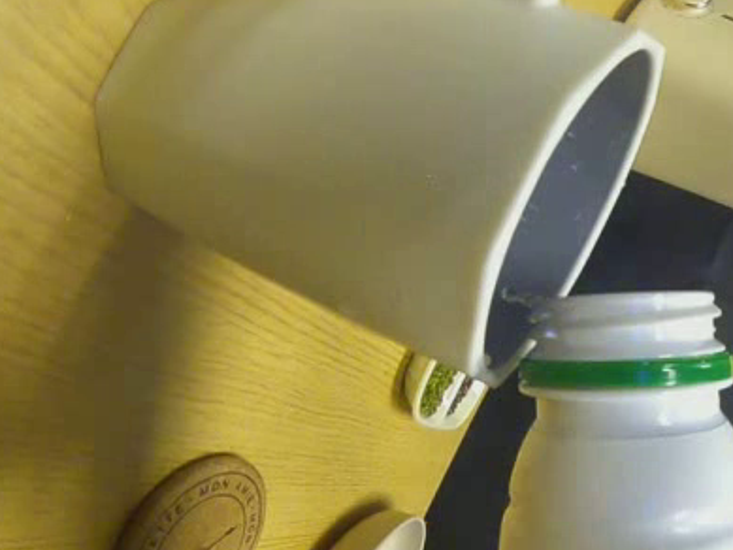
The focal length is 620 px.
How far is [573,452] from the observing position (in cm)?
8.7

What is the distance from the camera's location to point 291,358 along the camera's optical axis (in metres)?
0.242

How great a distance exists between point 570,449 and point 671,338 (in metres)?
0.026

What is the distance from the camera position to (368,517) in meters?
0.393

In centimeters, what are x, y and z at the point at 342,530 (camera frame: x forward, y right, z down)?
(36.1, -2.6, 17.6)

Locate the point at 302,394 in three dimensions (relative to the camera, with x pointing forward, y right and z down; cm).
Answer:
(26.0, -2.9, 5.5)

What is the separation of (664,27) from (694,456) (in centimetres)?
37.1

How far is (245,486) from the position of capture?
9.11 inches

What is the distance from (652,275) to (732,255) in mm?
95

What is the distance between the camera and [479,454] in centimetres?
62.8

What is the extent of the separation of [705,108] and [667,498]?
15.00 inches

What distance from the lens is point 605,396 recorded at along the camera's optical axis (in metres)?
0.085

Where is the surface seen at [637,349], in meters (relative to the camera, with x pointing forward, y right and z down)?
(0.085, 0.040, 0.013)

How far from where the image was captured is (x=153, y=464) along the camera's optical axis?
0.181 meters

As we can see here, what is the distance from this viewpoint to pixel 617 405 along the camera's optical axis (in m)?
0.084

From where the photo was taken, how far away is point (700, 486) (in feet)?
0.249

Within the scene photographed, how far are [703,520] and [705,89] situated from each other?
377mm

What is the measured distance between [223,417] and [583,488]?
6.11 inches
